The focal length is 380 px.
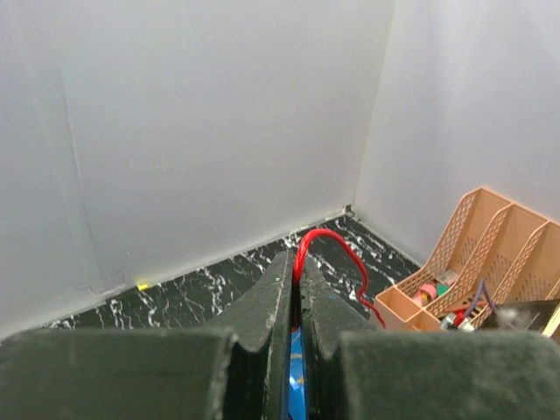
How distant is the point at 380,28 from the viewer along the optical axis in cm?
97.6

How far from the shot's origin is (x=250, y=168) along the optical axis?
0.959 metres

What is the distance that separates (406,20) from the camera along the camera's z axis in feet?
3.050

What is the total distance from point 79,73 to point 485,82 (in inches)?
31.70

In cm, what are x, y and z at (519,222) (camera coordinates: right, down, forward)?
(53.4, 2.8, 81.0)

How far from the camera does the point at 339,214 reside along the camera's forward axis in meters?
1.231

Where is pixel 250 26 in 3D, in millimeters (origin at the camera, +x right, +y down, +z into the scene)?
(-59, -377, 783)

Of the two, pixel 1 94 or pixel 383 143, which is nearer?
pixel 1 94

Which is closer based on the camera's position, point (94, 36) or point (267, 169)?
point (94, 36)

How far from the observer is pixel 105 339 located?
0.034 meters

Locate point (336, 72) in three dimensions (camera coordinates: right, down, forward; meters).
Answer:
(0.146, -0.353, 0.966)

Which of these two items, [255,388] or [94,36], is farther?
[94,36]

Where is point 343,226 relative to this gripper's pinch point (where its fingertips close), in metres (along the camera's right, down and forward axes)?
(0.193, 0.031, 1.024)

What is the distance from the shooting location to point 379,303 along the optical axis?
798mm

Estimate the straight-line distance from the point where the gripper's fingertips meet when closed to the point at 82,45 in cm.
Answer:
66.1

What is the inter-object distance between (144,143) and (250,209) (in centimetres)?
34.0

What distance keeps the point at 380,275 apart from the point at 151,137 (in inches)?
25.73

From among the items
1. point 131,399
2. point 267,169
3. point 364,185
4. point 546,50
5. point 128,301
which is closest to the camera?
point 131,399

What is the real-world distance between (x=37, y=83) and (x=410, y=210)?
2.993 ft

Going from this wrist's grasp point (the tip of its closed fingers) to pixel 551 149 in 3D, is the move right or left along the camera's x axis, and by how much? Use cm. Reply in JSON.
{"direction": "right", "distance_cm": 53.9}

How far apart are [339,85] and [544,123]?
485 millimetres

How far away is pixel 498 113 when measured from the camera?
0.795 metres

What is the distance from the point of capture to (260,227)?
3.536ft

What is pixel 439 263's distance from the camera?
3.105 ft

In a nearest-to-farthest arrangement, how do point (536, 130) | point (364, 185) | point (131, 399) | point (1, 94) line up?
point (131, 399)
point (1, 94)
point (536, 130)
point (364, 185)

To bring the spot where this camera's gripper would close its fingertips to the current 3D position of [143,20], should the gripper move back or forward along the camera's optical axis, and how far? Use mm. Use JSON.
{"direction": "forward", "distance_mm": 523}
